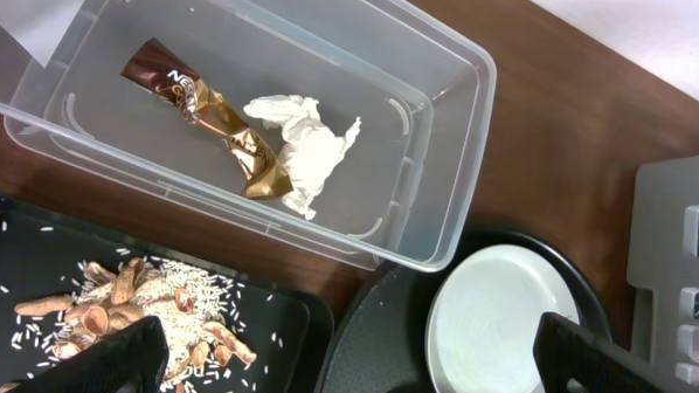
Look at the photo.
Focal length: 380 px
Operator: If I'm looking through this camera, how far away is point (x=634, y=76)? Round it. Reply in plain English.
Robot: I'd say 21 in.
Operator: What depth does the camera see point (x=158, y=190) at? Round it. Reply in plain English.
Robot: Approximately 12 in.
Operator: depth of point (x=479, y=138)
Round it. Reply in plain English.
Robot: Maybe 11 in.
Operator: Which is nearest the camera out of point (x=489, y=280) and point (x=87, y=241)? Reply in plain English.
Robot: The nearer one is point (x=87, y=241).
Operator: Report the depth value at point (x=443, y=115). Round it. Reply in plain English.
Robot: Roughly 14 in from the viewpoint.
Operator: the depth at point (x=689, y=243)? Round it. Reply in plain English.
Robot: Maybe 17 in.
